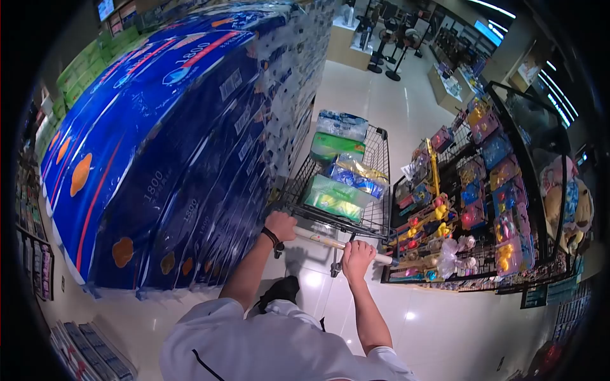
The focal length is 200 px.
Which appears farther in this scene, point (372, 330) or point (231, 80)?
point (372, 330)

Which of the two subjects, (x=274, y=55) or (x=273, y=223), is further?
(x=273, y=223)

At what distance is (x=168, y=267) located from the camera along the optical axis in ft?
0.801

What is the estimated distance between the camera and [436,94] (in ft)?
8.196

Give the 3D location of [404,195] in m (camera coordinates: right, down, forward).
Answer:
(0.685, -0.028, 1.342)

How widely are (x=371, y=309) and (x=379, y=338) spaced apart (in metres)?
0.103

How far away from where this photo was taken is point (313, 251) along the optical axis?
4.995 feet

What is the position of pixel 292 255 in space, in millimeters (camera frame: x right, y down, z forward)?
(-153, 440, 1493)

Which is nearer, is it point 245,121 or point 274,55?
point 245,121

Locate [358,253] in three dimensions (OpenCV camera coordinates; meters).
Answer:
(0.153, 0.176, 0.610)

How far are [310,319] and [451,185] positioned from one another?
4.360 feet

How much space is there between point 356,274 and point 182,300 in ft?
1.674

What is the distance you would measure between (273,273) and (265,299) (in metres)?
0.842

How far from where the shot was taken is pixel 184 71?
203mm

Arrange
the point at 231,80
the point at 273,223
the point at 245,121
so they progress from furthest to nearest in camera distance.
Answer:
1. the point at 273,223
2. the point at 245,121
3. the point at 231,80

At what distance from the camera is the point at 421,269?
0.979 meters

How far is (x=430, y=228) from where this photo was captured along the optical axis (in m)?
1.040

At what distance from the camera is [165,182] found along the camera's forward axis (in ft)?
0.706

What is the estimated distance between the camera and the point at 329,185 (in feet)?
2.236

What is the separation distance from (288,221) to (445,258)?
714 millimetres

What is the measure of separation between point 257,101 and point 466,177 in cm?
102.7

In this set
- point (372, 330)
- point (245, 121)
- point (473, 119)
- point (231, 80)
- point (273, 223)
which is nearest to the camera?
point (231, 80)

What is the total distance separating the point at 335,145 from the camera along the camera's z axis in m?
0.772
